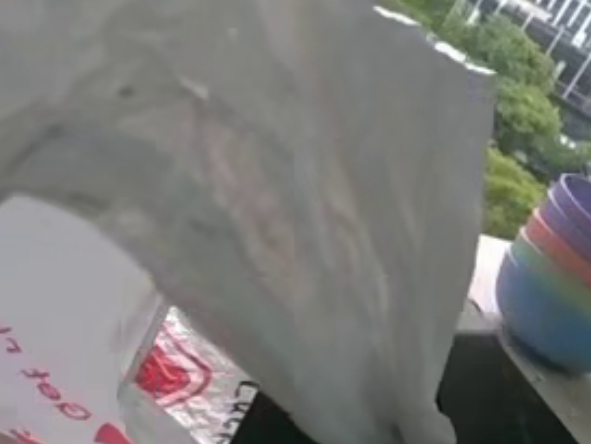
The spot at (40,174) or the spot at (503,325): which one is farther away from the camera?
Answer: The spot at (503,325).
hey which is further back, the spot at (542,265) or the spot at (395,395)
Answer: The spot at (542,265).
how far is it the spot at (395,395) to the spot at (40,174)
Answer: 4.3 centimeters.
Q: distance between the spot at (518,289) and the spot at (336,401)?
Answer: 54.4 centimeters.
